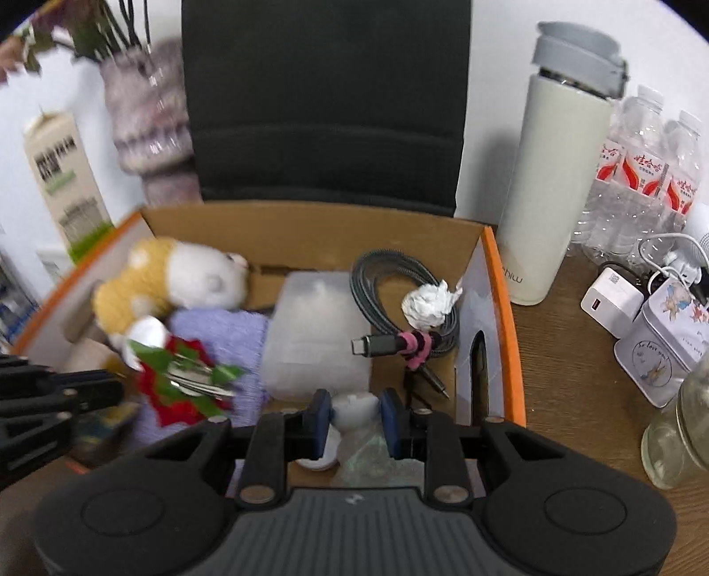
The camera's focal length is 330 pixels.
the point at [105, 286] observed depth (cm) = 21.2
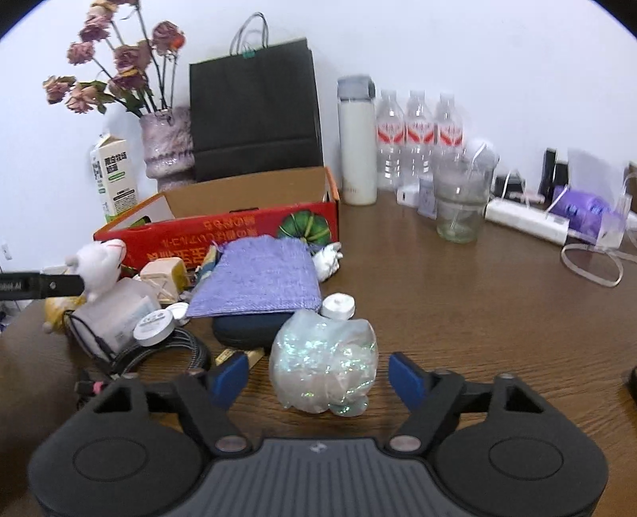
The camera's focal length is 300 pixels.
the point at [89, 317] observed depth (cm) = 18.9
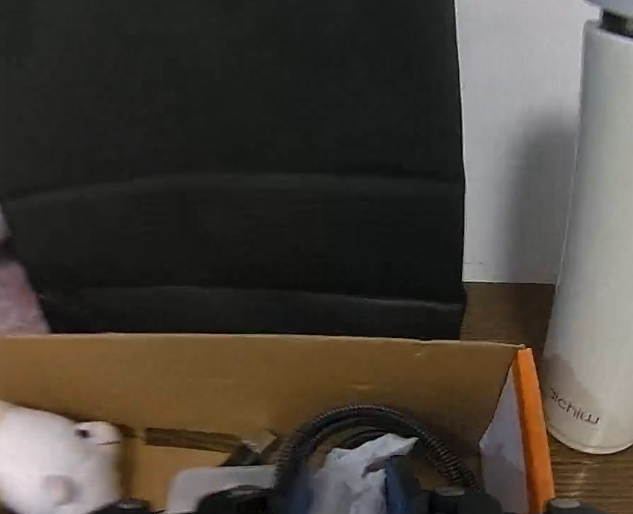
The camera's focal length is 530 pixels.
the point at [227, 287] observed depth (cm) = 26.2
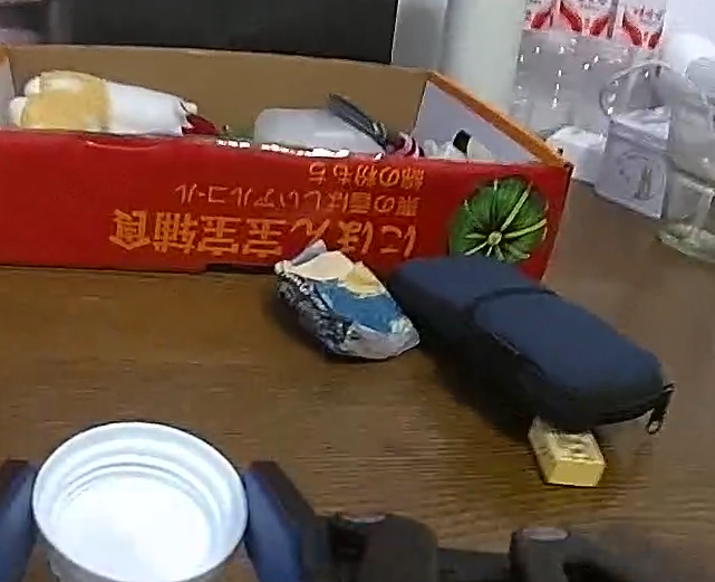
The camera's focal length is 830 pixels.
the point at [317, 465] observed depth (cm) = 29.0
